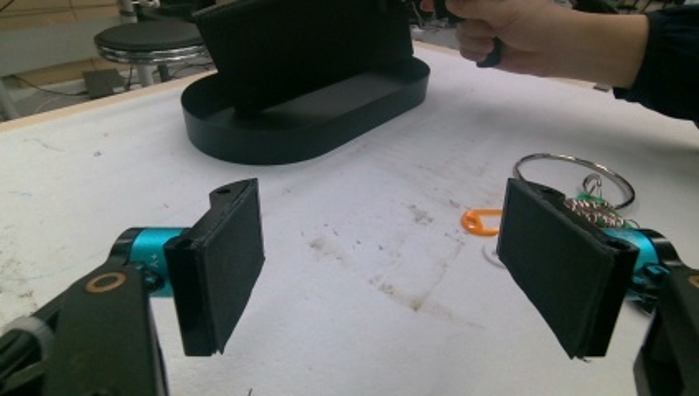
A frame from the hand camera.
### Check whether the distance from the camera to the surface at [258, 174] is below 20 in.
Yes.

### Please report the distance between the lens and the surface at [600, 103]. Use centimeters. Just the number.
44.6

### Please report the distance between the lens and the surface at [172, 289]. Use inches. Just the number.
2.8

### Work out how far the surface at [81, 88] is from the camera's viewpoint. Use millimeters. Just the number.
1924

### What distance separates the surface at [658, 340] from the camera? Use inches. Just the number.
2.6

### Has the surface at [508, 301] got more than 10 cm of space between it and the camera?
Yes.

